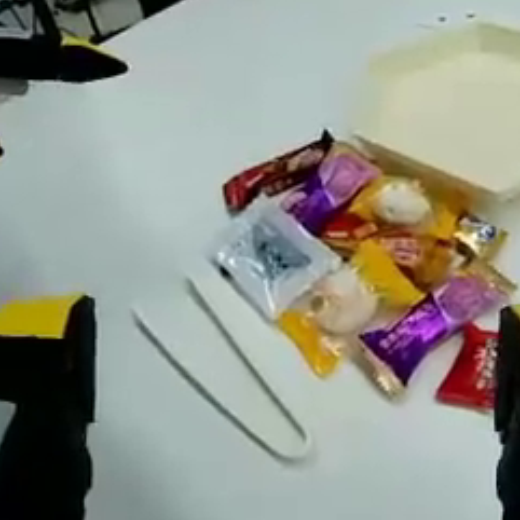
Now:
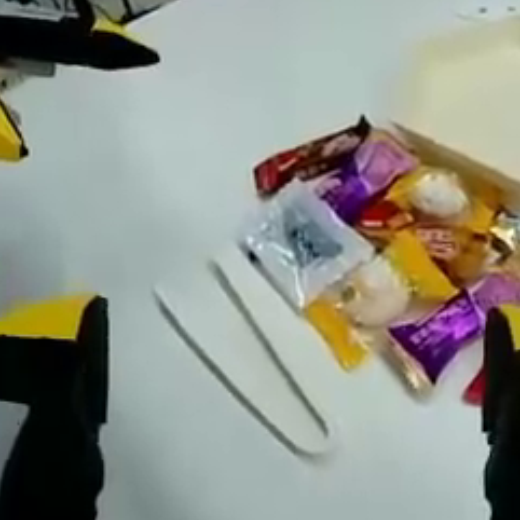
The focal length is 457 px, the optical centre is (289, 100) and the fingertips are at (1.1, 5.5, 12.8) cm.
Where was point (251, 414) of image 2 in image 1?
[230, 422]
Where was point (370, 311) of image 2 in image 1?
[339, 319]
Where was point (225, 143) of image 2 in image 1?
[194, 162]
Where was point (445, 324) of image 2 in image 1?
[413, 328]
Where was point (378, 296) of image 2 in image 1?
[347, 304]
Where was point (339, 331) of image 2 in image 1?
[311, 339]
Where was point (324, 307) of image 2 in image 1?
[295, 317]
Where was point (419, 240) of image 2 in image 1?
[384, 249]
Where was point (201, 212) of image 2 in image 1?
[173, 230]
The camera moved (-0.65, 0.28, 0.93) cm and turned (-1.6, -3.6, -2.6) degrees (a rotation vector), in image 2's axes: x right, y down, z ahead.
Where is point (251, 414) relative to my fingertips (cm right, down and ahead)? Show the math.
In image 1: (230, 422)
Lens distortion: too large to triangulate
Estimated depth: about 18.8 cm
Right of the camera: about -1.9 cm
Down from the camera: about 15.7 cm
From the fingertips = (right, down, depth) - fingertips = (-1.9, 15.7, 18.8) - (1.1, 5.5, 12.8) = (-3.0, 10.2, 6.0) cm
Between the fingers? no
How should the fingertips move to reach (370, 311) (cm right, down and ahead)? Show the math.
In image 1: (339, 319)
Lens distortion: too large to triangulate
Estimated depth: about 21.2 cm
Right of the camera: about 4.1 cm
Down from the camera: about 10.8 cm
From the fingertips = (right, down, depth) - fingertips = (4.1, 10.8, 21.2) - (1.1, 5.5, 12.8) = (3.0, 5.3, 8.4) cm
Between the fingers? no
